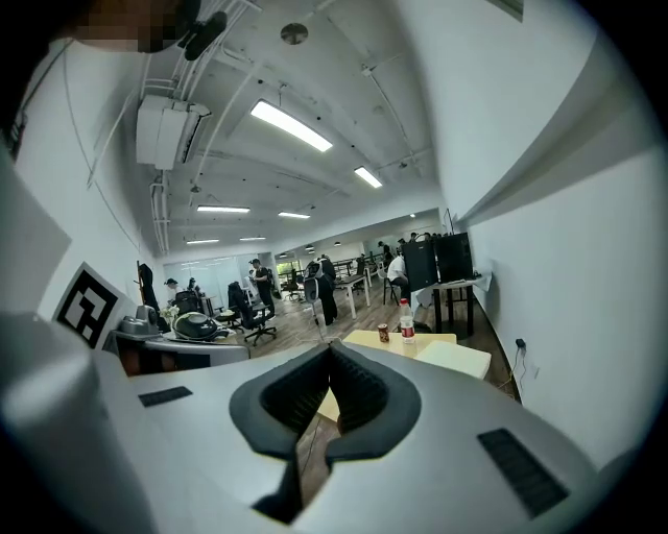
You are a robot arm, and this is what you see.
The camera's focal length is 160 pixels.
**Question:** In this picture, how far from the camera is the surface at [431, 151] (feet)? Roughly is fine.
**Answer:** 8 ft.

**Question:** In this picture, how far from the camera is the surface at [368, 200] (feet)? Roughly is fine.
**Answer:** 16 ft.

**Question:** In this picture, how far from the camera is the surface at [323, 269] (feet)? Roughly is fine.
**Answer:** 9 ft.

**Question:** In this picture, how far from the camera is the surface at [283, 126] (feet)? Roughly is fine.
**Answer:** 5 ft.

